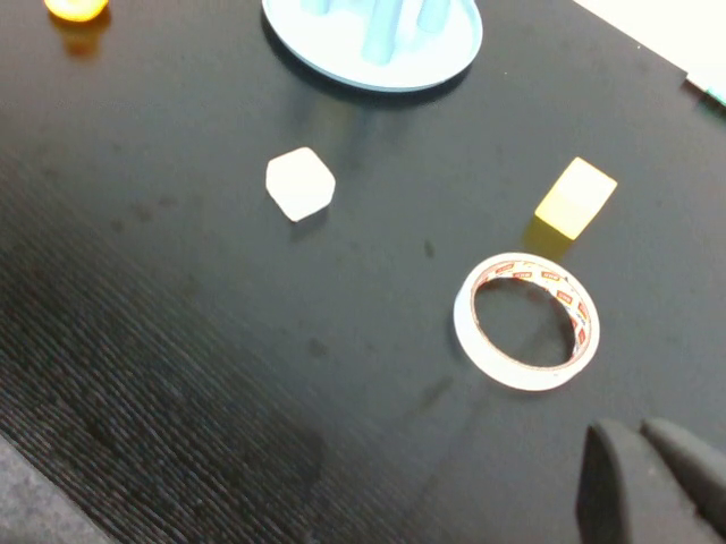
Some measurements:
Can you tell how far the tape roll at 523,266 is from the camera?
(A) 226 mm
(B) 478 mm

B

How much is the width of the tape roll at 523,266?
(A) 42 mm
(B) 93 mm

B

